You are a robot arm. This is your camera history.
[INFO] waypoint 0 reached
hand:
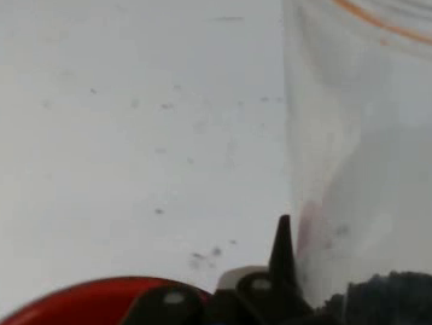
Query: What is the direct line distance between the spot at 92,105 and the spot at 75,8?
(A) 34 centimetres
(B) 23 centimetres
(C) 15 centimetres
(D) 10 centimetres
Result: C
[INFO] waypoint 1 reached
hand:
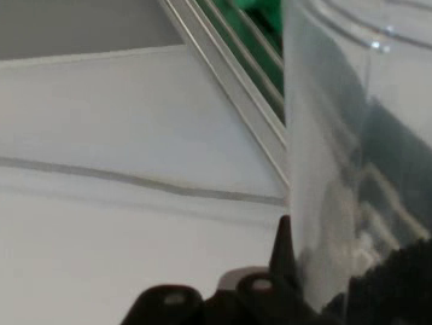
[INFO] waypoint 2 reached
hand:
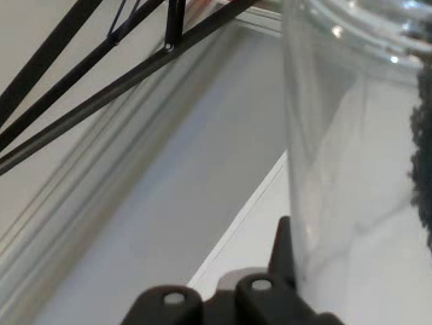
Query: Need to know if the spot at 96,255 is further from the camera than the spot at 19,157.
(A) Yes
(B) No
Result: A
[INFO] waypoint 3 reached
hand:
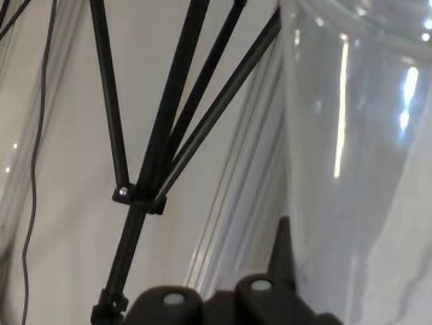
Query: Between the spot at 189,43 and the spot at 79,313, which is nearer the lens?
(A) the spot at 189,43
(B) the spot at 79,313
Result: A
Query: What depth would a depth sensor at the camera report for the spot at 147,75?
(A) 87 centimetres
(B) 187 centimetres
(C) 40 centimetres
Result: B
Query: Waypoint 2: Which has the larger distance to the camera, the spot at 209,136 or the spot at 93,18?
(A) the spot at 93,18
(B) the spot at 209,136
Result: A
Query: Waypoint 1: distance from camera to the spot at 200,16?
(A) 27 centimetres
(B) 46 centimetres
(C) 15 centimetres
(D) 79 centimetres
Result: D
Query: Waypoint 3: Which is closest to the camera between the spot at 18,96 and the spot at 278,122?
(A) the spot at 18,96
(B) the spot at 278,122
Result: B
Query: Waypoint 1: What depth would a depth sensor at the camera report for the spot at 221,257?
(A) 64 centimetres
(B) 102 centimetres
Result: A
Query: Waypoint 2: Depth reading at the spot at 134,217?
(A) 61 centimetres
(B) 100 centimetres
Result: B
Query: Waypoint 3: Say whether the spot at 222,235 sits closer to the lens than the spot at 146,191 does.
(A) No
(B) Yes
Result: A
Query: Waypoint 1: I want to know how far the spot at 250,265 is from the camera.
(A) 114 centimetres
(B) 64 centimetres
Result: B
